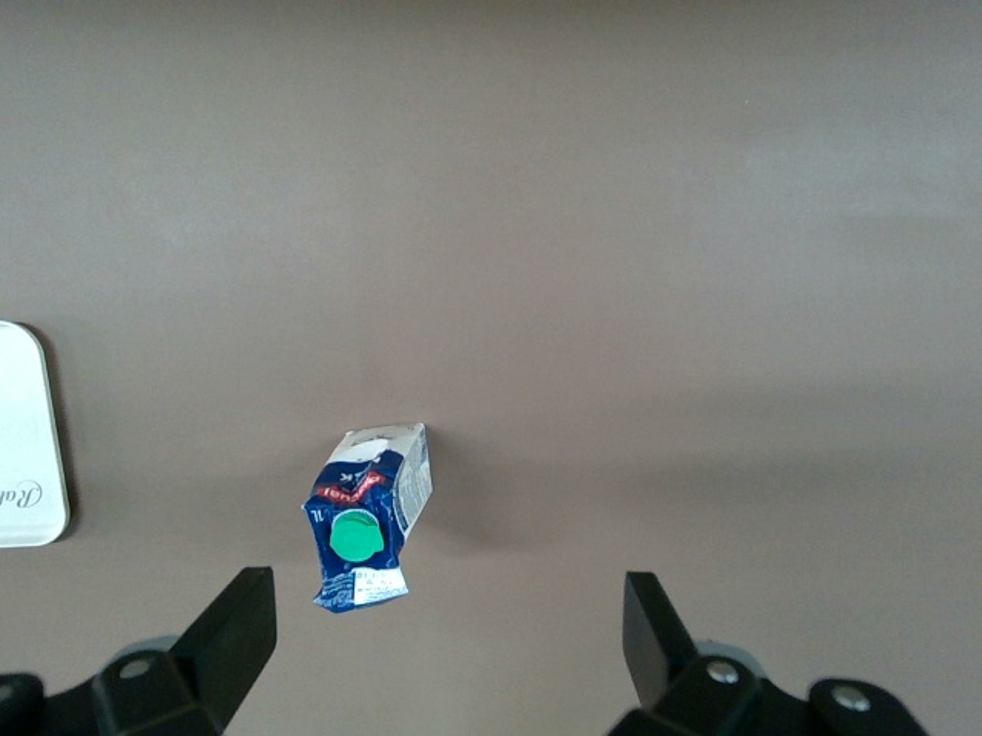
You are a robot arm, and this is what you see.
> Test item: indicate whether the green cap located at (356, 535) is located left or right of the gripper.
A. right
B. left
B
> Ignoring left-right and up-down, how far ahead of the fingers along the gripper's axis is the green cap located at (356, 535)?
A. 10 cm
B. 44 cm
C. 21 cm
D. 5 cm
C
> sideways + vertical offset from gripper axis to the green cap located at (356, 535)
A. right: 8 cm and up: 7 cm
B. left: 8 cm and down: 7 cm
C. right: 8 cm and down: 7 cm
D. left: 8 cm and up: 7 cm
B
